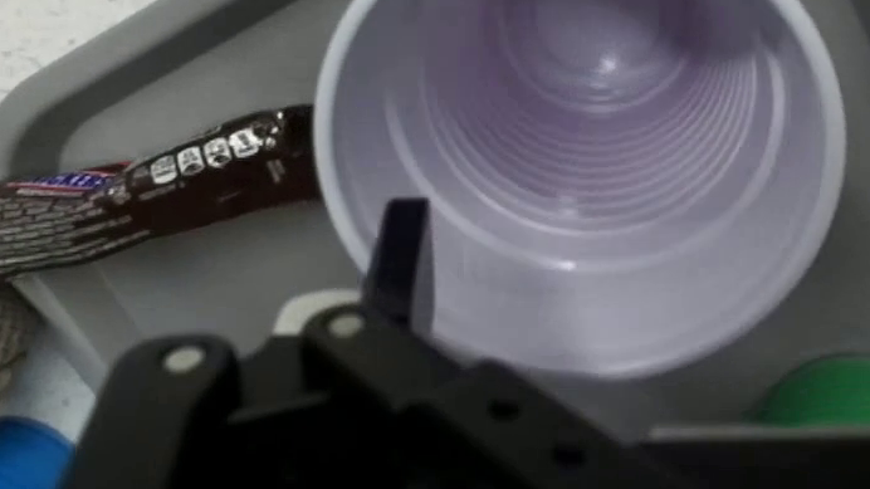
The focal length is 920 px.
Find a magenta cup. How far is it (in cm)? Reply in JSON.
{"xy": [578, 84], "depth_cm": 27.9}
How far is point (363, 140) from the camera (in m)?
0.180
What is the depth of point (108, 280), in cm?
32.7
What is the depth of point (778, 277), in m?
0.166
